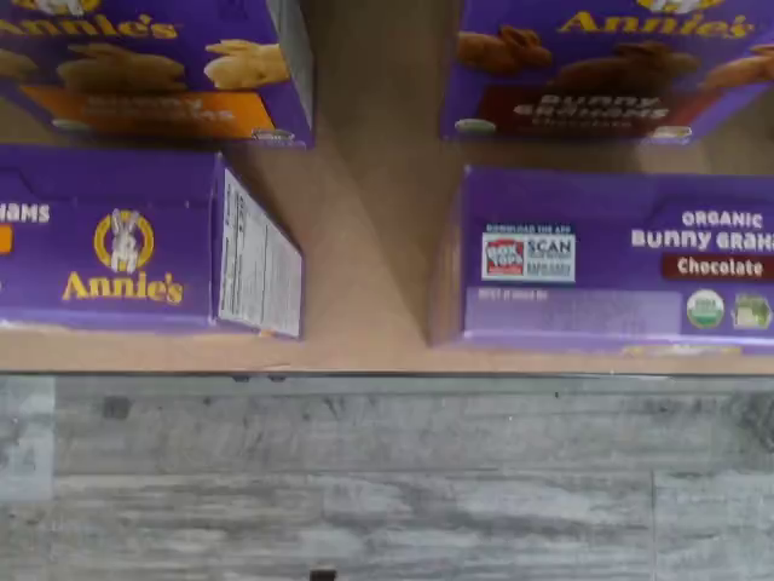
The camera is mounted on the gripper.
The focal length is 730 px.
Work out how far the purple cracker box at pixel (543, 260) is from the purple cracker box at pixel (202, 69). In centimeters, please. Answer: Best guess: 17.5 cm.
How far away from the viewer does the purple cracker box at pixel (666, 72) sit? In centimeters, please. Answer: I'd estimate 30.0 cm.
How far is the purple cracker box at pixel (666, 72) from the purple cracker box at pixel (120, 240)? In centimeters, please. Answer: About 22.6 cm, straight-line.
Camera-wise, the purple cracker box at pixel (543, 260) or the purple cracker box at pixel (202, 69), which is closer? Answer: The purple cracker box at pixel (543, 260), it seems.
